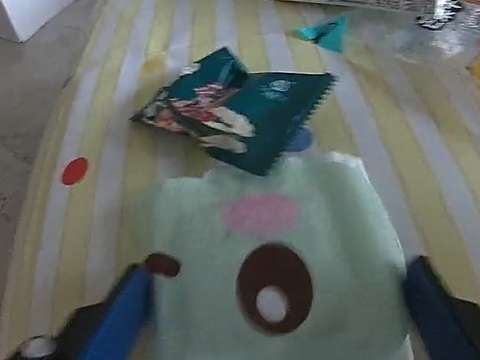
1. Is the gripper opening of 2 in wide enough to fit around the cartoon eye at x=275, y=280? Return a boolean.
true
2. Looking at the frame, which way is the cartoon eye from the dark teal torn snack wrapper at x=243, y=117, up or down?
down
